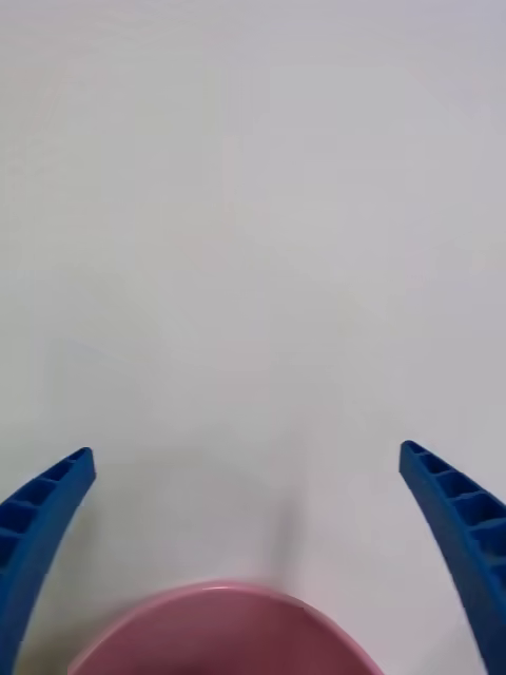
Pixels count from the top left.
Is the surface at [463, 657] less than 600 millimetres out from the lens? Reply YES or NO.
YES
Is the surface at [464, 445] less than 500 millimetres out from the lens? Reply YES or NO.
YES
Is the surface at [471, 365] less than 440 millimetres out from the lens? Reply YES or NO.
YES
